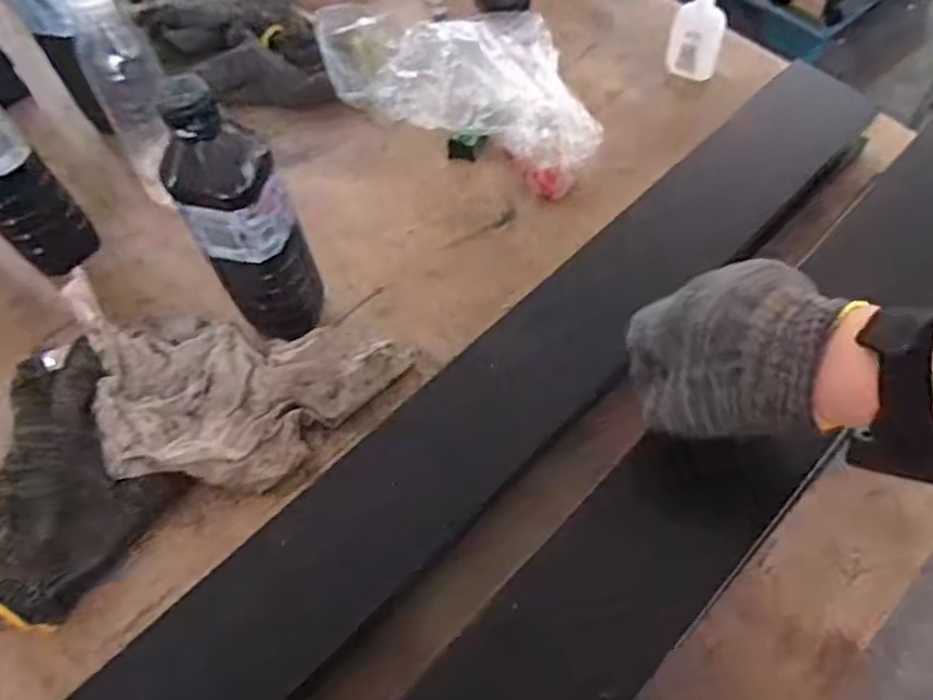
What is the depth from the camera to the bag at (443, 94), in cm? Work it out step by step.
Edges: (319, 9), (600, 146)
Real span across the line of sight: about 29.6 cm
Span in pixels = sqrt((600 - 319)^2 + (146 - 9)^2) = 313 px
Focal length: about 690 px
Distance = focal length * real span / span in pixels = 690 * 29.6 / 313 = 65.3 cm
